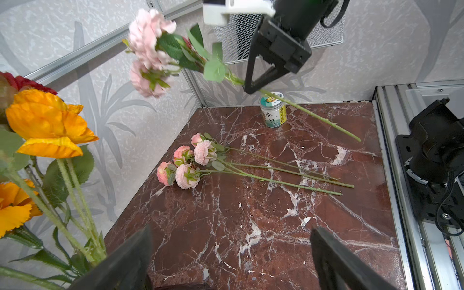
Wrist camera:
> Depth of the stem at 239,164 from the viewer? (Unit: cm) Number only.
51.1
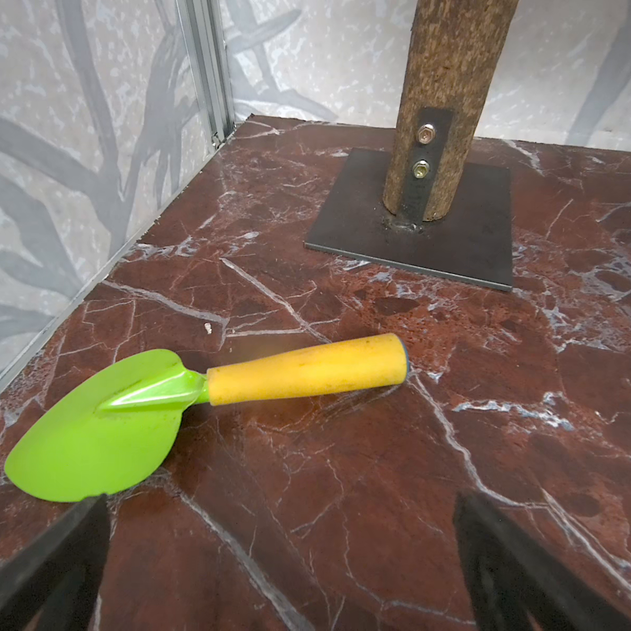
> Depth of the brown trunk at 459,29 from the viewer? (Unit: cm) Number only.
18.6
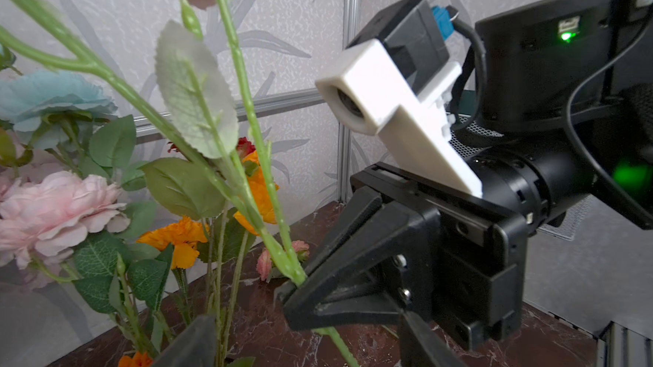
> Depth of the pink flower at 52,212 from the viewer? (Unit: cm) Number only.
16.9
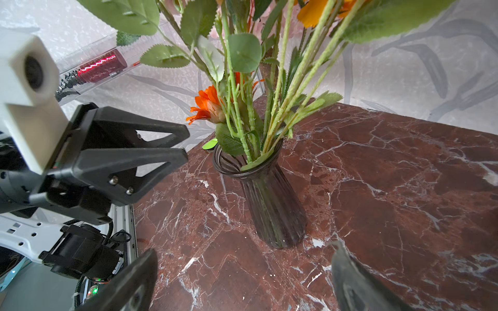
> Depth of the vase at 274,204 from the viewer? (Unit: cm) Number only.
25.7
